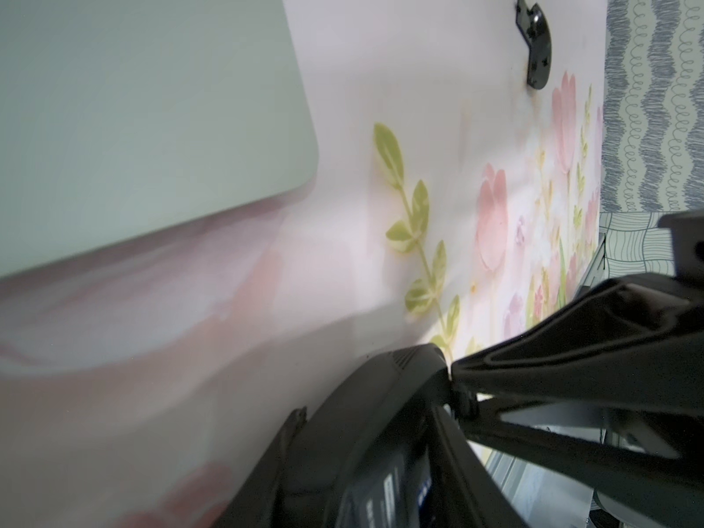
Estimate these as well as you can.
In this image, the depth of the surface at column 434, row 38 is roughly 5.3 inches.
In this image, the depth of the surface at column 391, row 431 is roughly 3.3 inches.
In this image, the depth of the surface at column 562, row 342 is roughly 4.4 inches.
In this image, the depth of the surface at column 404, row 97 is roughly 4.9 inches.
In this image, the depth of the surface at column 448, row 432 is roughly 3.2 inches.
